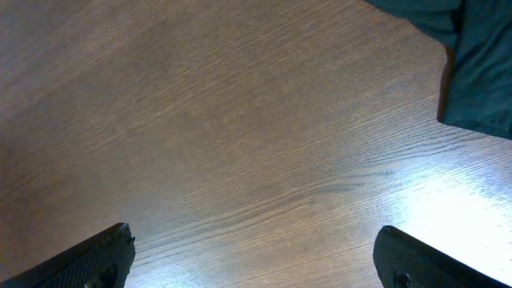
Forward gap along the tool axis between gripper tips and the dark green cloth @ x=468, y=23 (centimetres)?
About 19.7 cm.

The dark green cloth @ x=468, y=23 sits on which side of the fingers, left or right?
Looks like right.

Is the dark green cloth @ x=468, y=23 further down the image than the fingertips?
No.

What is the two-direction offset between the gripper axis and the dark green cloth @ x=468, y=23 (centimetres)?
You'd move 20.1 cm right and 7.3 cm up.

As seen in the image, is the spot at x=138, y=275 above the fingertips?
No.

